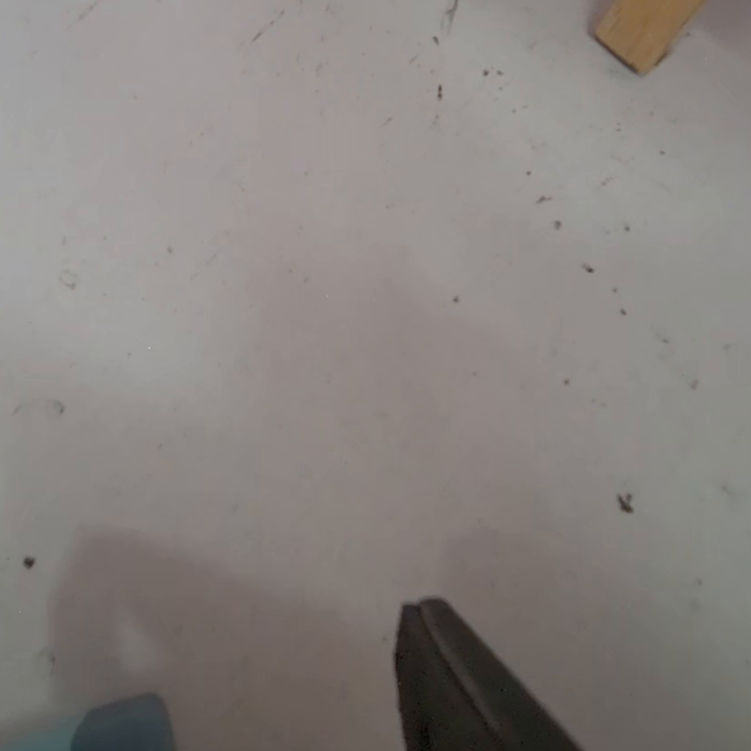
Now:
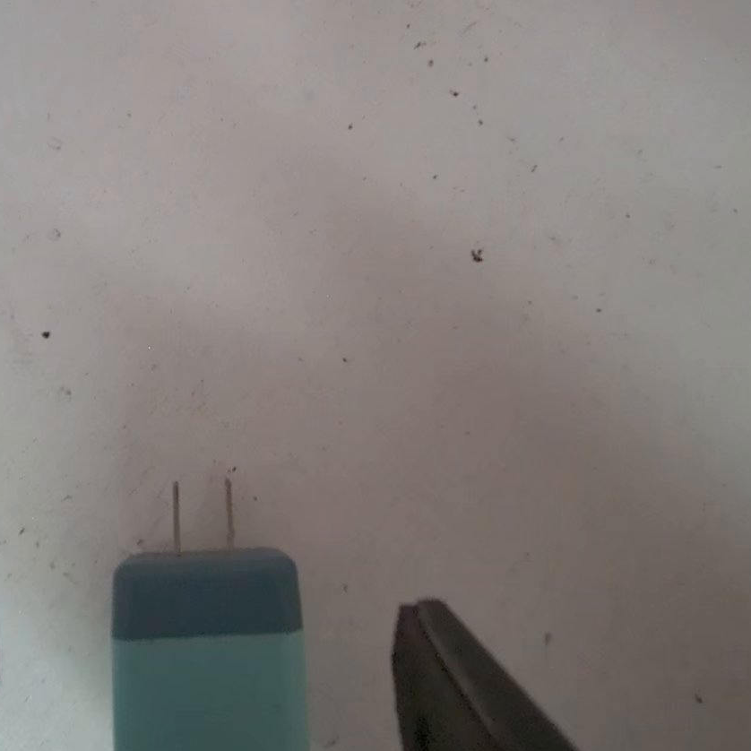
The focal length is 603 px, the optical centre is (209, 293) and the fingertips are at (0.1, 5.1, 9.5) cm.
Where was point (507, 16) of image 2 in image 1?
[650, 174]
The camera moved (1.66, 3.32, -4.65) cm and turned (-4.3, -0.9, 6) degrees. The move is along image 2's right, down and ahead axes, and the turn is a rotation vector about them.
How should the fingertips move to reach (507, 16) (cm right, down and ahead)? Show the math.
In image 1: (650, 174)
Lens distortion: small
With the camera's turn undone = (650, 174) rotated by (4.3, 0.9, -6) degrees = (656, 77)
Parallax in x = 656 − 507 = 149 px
Pixels from centre = 656 − 209 = 447 px
Depth = (focal length × move right − pixels from centre × move ahead) ÷ parallax = (603 × 1.66 − 447 × (-4.65)) ÷ 149 = (1000.98 − (-2078.55)) ÷ 149 = 3079.53 ÷ 149 = 20.7 cm
Right of the camera ≈ 10.3 cm
Down from the camera ≈ -8.9 cm
From the fingertips = (right, down, depth) − fingertips = (10.3, -8.9, 20.7) − (0.1, 5.1, 9.5) = (10.2, -14.0, 11.2) cm
Would the fingertips close on that exact spot? no
